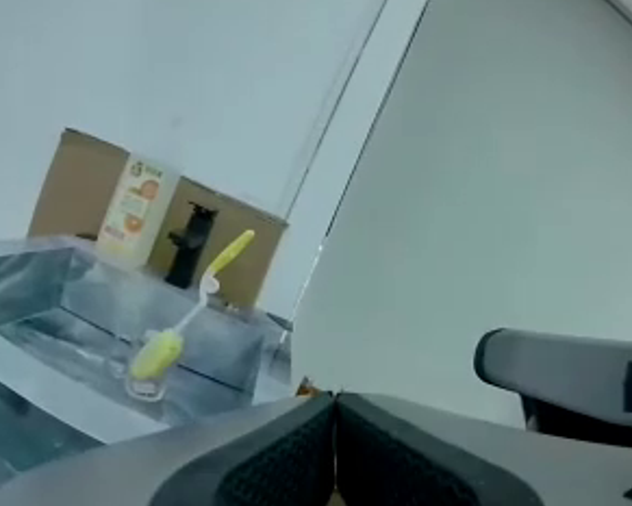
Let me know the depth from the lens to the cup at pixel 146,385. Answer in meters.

Looks like 0.466 meters.

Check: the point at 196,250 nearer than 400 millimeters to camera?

no

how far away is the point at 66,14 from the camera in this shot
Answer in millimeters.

Around 669 millimeters.

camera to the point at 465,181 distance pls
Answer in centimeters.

That's 99.5 centimeters.

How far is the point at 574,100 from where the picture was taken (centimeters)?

Roughly 101.0 centimeters.

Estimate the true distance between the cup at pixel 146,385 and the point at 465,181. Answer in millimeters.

~1021 millimeters

